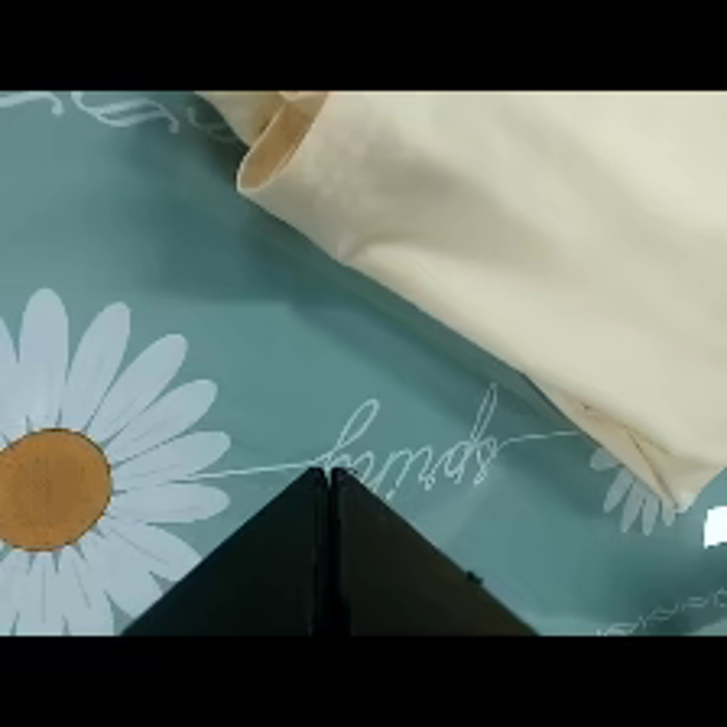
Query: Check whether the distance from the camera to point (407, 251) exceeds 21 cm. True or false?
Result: True.
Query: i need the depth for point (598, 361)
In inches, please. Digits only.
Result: 13.3
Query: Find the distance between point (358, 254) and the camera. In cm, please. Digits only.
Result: 27.1
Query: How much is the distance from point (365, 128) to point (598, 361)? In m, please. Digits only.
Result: 0.158
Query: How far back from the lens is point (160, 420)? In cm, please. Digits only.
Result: 25.2
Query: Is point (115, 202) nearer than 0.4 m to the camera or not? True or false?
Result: True.
